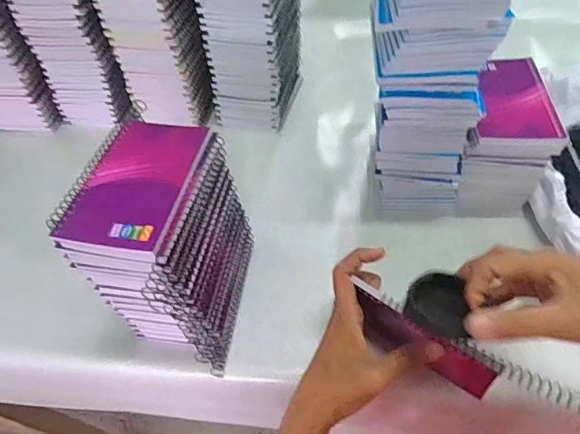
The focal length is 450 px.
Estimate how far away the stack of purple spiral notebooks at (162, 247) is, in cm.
41.7
